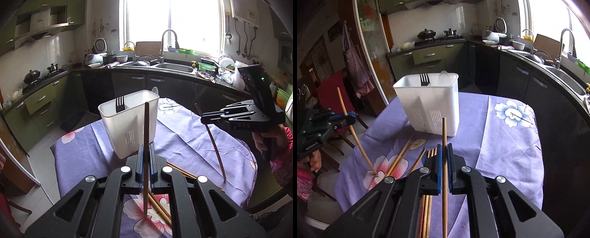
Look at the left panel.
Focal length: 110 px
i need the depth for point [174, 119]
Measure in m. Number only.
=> 0.459
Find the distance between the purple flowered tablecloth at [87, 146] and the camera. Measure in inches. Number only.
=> 13.5
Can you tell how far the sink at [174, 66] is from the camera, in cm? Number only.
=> 113.2
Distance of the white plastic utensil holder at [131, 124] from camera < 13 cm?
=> No
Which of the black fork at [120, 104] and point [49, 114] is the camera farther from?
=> point [49, 114]
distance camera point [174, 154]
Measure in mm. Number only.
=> 322
